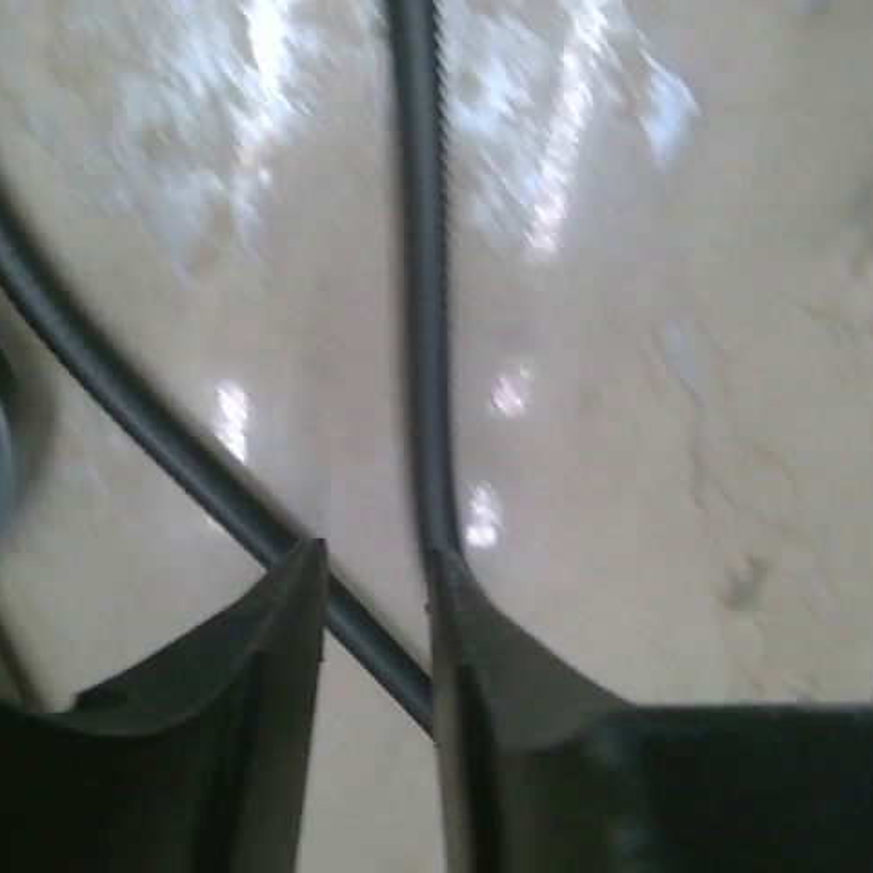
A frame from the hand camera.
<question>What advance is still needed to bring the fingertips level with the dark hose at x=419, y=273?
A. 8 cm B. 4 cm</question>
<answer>A</answer>
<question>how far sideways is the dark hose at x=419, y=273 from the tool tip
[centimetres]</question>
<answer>right 1 cm</answer>
